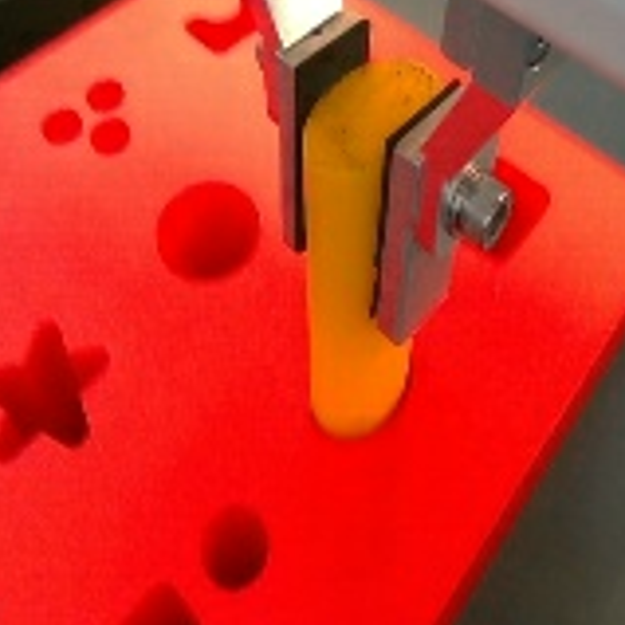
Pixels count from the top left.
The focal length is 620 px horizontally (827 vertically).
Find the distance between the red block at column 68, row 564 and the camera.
Roughly 6.1 in.

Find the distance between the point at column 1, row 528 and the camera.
Roughly 6.3 in.

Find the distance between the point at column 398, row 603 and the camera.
Roughly 5.9 in.

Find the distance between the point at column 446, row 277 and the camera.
Roughly 5.7 in.

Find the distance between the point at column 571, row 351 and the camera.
Roughly 7.4 in.

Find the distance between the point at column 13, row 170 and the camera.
Roughly 9.0 in.

